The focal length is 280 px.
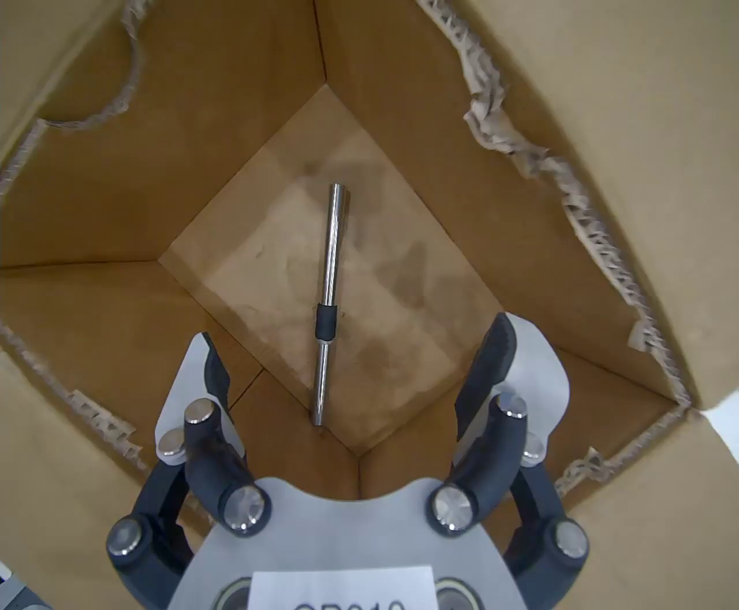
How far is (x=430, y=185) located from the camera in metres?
0.209

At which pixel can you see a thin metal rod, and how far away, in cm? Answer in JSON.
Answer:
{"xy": [328, 278], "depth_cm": 24.9}

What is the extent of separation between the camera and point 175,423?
83 millimetres

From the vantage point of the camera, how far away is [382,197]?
0.815 feet

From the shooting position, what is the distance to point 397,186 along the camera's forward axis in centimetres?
24.6

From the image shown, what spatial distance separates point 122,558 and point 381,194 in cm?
25.4

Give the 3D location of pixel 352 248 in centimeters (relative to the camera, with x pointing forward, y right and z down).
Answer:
(25.7, -1.1, -5.0)

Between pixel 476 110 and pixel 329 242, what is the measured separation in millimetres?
158

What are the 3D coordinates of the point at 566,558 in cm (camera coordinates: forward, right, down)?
(6.1, 4.7, 5.9)

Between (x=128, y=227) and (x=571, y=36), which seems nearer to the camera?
(x=571, y=36)

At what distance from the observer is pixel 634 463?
0.127 m

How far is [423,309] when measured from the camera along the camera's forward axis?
26.9cm

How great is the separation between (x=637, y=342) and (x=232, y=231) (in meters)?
0.291

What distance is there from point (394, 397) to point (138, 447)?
0.208 metres

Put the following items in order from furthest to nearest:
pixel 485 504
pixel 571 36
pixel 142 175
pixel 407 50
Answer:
pixel 142 175 > pixel 407 50 > pixel 571 36 > pixel 485 504

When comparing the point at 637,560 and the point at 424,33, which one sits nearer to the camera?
the point at 424,33

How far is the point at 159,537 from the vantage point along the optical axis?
0.213ft

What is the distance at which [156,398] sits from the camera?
170 millimetres
